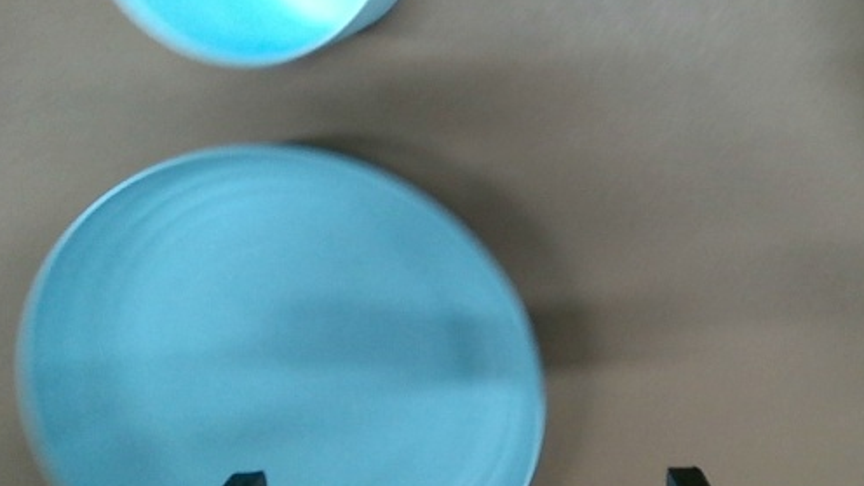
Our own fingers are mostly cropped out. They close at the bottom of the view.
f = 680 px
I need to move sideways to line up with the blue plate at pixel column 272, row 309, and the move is 9 centimeters to the left.
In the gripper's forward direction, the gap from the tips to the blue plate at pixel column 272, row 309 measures 11 centimeters.
